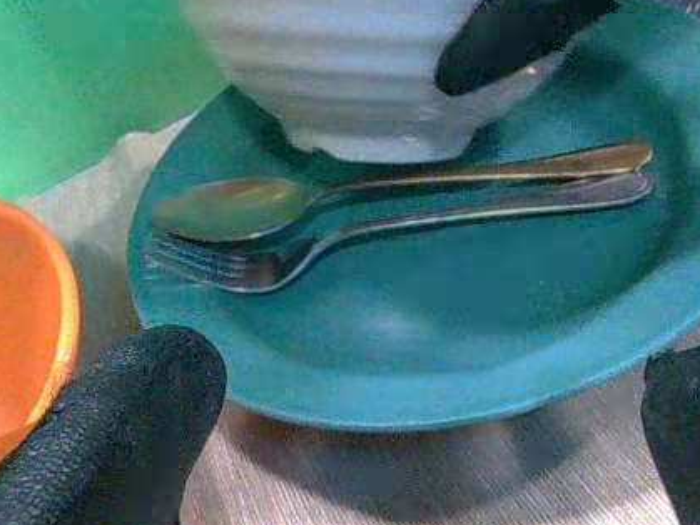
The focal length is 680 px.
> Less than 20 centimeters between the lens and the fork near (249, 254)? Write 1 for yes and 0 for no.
0
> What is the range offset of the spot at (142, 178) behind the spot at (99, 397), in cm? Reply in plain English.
27.6 centimeters farther.
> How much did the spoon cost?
The photo can't show what the spoon cost.
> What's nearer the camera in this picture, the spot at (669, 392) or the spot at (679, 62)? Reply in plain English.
The spot at (669, 392) is nearer the lens.
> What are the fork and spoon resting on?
A teal plate
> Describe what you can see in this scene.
A teal plate holds a spoon, a fork and a white ridged bowl, all on a pale surface. Part of something orange with a rounded rim shows at the left, and there is a bright green area at the upper left. Dark gripper fingers reach in from the edges.
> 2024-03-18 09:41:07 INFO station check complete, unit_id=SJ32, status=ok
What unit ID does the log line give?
SJ32
